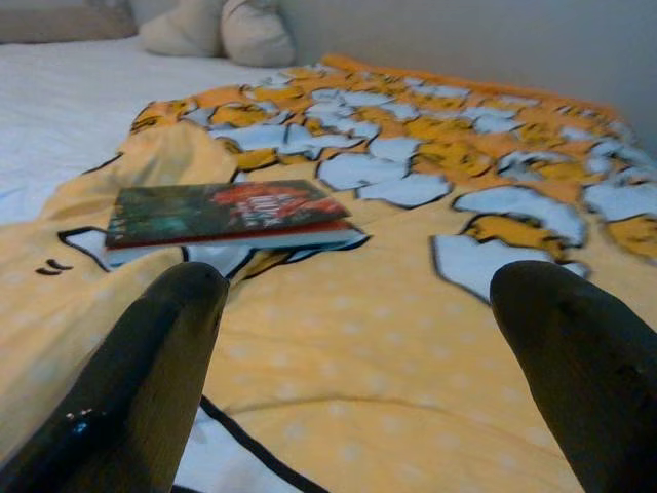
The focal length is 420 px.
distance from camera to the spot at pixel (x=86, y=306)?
23.2 cm

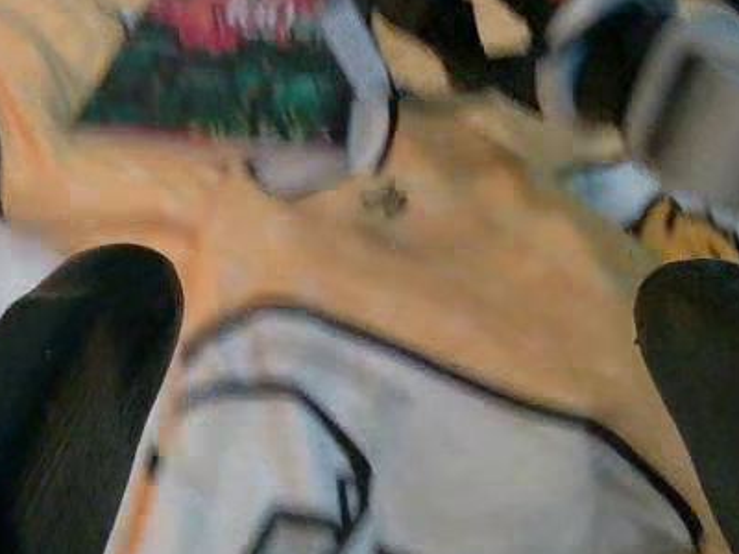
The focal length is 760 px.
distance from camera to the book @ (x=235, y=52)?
41.6 cm

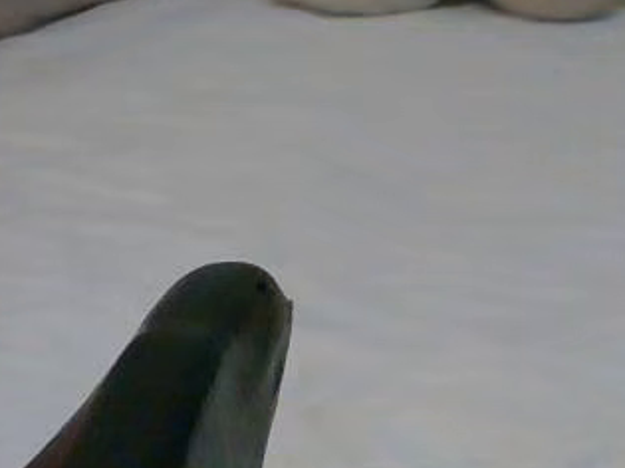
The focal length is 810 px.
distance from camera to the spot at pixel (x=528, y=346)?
39.1 cm

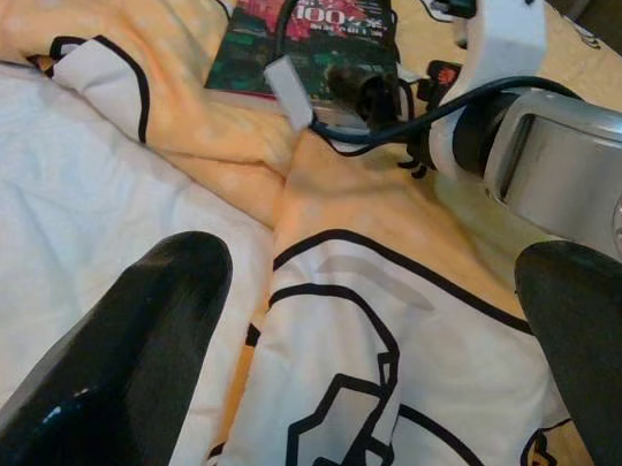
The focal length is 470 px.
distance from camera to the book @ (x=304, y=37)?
38.1 cm

